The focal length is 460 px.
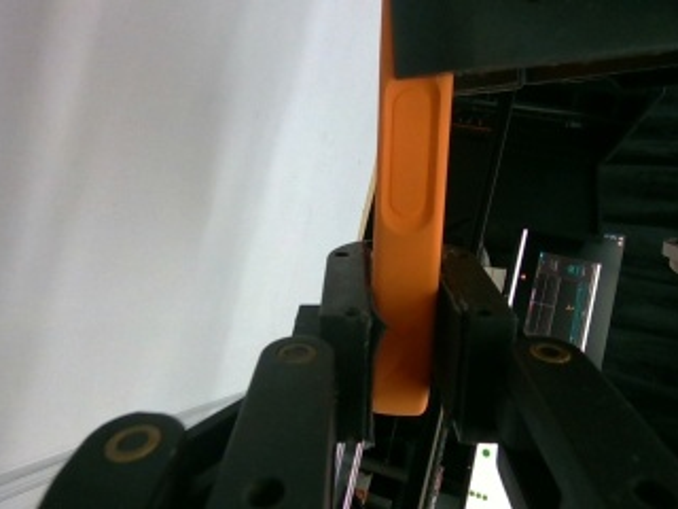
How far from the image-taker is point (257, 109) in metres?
0.250

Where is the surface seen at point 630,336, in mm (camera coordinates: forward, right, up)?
(1899, 1242, -348)

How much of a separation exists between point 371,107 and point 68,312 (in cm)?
33.4

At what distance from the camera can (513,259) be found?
163.9 centimetres

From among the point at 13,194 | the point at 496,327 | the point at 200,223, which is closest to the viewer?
the point at 496,327

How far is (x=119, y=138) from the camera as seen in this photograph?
170 millimetres

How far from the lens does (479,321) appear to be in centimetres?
7.4

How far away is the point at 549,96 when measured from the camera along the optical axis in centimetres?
185.8

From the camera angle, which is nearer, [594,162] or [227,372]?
[227,372]

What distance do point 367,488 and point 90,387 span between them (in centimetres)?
194.6

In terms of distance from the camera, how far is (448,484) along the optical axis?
1.652m

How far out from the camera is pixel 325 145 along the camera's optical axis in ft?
1.136

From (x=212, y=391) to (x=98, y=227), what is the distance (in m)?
0.132

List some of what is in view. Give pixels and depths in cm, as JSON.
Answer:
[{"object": "case", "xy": [409, 276], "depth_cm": 8.4}]

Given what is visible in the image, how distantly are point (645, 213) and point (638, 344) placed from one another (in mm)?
558

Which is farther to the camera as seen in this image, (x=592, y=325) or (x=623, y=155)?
(x=623, y=155)

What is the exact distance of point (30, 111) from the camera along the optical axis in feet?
0.453

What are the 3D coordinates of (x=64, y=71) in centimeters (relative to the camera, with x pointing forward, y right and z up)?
(14.5, -8.5, 5.7)
